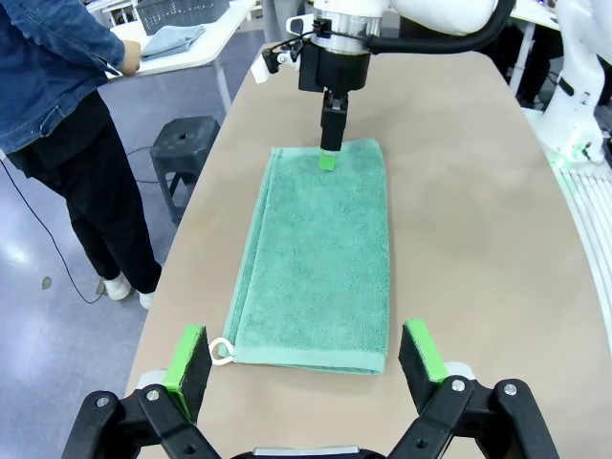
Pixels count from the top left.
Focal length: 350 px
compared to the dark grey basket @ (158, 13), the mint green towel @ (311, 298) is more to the right in this shot.
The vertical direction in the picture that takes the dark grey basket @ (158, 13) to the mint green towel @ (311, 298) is down.
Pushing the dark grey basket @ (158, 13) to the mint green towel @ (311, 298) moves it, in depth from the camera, closer
